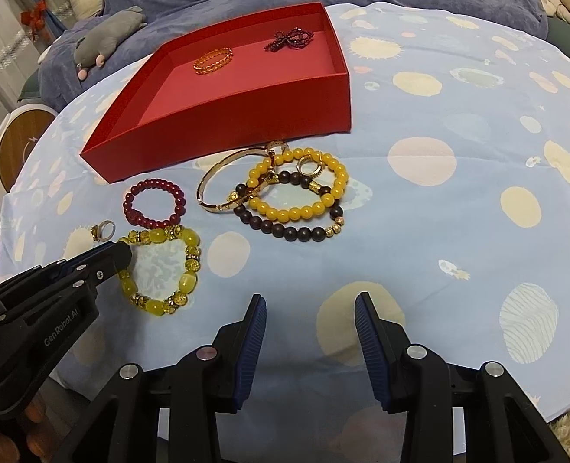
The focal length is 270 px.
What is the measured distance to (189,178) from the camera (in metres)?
0.204

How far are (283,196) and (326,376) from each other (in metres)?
0.112

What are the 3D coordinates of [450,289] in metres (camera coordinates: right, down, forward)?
(0.087, 0.031, 0.121)

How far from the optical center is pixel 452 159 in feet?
0.514

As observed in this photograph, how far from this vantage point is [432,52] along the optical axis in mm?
230

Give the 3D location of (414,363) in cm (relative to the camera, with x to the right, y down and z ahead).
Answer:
(3.8, 4.0, 6.7)

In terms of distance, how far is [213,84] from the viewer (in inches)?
10.78

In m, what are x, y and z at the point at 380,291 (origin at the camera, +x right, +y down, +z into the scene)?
(0.049, 0.031, 0.131)

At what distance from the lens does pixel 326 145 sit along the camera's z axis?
7.31 inches

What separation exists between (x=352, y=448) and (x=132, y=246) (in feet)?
0.656

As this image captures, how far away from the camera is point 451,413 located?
4.6 cm

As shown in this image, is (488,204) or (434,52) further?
(434,52)

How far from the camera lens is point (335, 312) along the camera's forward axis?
132mm

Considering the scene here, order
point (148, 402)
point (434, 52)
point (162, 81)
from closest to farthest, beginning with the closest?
point (148, 402) → point (434, 52) → point (162, 81)

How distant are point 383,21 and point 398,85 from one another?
20.4cm

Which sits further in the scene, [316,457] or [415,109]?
[415,109]

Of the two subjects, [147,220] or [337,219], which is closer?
[337,219]

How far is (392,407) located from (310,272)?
91 mm

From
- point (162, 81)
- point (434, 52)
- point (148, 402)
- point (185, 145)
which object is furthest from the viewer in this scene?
point (162, 81)

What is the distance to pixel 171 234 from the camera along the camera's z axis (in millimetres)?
180

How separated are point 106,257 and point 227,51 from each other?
12.56 inches

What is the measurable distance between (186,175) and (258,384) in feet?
0.537

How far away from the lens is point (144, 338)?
14.9cm
